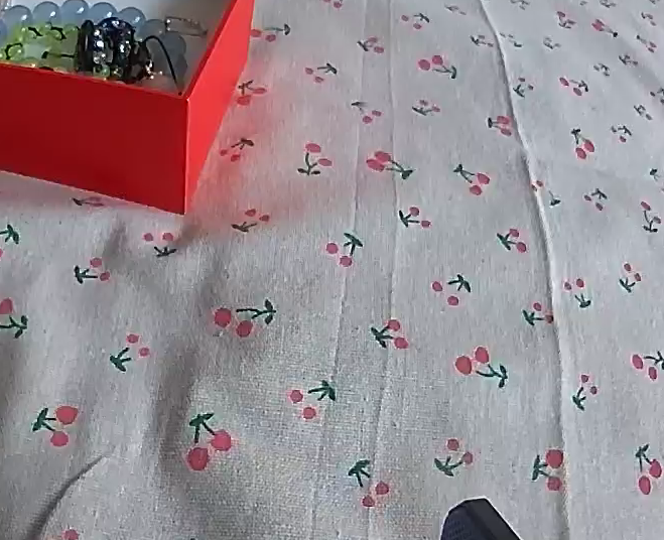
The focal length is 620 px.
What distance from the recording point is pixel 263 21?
12.33 inches

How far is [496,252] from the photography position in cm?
25.7

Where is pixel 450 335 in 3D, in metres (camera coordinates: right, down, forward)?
(0.045, 0.024, 0.231)

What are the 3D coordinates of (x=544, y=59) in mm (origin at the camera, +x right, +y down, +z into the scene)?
(132, -126, 345)

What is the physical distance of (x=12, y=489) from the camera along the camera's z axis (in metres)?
0.166

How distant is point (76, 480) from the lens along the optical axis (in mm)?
173

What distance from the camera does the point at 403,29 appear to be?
327 millimetres

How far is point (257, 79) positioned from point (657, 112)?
25.6cm

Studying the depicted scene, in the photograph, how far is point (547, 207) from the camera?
0.916 ft

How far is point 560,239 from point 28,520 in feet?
0.790

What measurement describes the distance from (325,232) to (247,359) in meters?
0.061

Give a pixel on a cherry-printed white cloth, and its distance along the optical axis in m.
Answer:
(307,354), 0.214 m

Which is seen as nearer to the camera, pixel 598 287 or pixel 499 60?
pixel 598 287

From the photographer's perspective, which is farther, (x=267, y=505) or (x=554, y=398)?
(x=554, y=398)

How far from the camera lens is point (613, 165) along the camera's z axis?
1.032ft

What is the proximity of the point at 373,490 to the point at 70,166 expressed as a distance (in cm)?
16.5

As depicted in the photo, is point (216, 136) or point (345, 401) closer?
point (345, 401)

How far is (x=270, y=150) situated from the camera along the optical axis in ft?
0.869
